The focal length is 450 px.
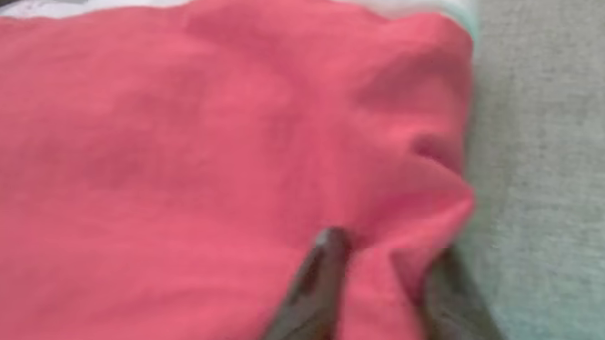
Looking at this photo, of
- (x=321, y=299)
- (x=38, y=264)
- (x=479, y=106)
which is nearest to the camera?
(x=321, y=299)

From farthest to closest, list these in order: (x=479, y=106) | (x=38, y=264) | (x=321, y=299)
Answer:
(x=479, y=106) > (x=38, y=264) > (x=321, y=299)

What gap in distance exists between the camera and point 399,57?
93mm

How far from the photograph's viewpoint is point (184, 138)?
0.115 meters

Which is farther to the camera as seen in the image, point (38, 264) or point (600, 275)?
point (38, 264)

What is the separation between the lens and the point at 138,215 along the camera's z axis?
4.17 inches

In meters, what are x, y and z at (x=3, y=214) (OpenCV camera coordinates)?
(-0.066, 0.010, 0.110)

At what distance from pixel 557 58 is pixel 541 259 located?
0.066 m

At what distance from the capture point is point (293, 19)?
109 millimetres

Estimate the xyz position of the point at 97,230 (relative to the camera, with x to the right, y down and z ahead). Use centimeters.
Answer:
(-4.4, 1.3, 10.4)

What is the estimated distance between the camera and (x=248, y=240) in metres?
0.100

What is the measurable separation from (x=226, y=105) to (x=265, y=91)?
0.034 feet

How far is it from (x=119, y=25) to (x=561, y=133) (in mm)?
124

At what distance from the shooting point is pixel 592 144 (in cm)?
9.9

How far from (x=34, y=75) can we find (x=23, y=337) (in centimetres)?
7.5

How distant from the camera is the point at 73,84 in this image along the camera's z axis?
128 mm

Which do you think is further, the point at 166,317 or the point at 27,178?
the point at 27,178

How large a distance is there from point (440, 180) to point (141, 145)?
7.2 centimetres

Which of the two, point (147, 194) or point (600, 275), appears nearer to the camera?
point (600, 275)

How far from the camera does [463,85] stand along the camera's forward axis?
9.8 cm

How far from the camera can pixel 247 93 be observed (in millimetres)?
115

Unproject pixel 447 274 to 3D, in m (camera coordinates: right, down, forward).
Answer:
(0.026, 0.019, 0.078)
